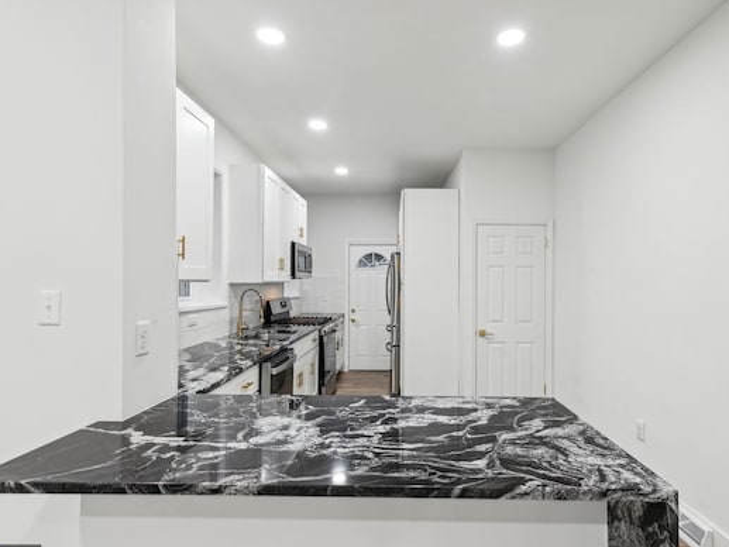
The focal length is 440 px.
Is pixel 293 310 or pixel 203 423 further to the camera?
pixel 293 310

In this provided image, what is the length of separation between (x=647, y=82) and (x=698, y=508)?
97.2 inches

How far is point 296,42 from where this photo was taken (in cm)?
249

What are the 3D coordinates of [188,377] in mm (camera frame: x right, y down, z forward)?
(-823, 490, 2125)

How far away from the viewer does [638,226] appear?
9.00ft

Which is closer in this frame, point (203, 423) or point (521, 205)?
point (203, 423)

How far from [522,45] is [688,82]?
2.99 ft

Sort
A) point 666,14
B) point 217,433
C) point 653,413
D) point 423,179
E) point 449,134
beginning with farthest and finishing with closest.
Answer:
point 423,179 > point 449,134 > point 653,413 > point 666,14 > point 217,433

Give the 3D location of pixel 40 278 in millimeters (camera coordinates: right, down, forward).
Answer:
(-956, 15, 1372)

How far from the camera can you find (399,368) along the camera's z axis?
15.6 feet

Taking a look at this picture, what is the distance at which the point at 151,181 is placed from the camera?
1490 mm

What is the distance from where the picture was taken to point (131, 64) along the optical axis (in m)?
1.39

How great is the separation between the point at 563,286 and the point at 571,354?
25.1 inches

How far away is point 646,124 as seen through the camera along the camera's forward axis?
266 cm

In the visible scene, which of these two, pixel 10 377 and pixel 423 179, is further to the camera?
pixel 423 179

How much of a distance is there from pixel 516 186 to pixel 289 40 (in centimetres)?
272

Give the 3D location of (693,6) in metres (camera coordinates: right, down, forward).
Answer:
(1.58, -1.29, 2.00)

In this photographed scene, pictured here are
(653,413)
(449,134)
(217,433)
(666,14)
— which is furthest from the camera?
(449,134)

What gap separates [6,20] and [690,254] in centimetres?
300

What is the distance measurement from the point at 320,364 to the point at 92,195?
3.51 m

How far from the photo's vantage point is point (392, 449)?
3.54 feet

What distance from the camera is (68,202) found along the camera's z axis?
53.6 inches

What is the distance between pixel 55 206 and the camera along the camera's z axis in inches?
53.8
